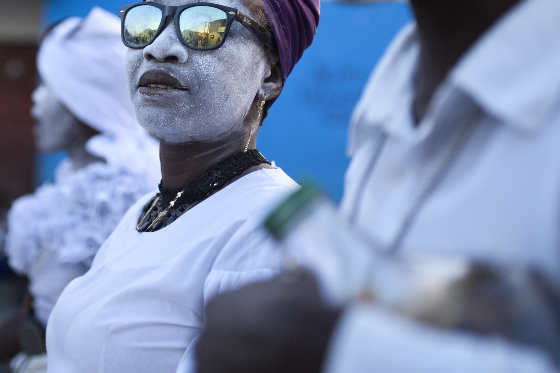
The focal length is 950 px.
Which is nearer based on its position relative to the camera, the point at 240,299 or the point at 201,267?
the point at 240,299

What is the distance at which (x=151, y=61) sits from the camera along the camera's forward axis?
2.13m

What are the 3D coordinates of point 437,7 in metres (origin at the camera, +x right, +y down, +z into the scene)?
(0.19, -0.22, 1.21)

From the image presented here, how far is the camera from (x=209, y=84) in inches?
83.7

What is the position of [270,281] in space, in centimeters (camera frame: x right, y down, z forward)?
(-1, 10, 106)

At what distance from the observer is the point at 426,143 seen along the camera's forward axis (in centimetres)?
118

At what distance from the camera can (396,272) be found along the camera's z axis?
38.1 inches

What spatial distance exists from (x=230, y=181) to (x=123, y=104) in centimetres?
124

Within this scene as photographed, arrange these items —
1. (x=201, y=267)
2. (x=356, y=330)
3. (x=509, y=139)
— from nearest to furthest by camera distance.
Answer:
(x=356, y=330), (x=509, y=139), (x=201, y=267)

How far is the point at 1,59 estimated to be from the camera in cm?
1242

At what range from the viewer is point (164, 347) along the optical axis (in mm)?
1910

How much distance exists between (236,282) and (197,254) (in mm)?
147

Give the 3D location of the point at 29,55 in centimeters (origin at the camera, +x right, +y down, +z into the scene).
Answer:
(-337, -176, 1246)

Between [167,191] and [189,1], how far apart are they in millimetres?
445

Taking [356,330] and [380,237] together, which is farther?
[380,237]

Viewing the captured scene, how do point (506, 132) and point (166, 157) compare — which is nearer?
point (506, 132)

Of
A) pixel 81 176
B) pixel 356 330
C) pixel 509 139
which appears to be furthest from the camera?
pixel 81 176

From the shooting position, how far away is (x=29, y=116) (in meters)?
12.3

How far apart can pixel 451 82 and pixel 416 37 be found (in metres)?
0.23

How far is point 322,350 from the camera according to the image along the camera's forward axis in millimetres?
968

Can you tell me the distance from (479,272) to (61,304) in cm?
136

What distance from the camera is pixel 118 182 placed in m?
2.80

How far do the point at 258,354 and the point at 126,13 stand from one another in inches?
55.7
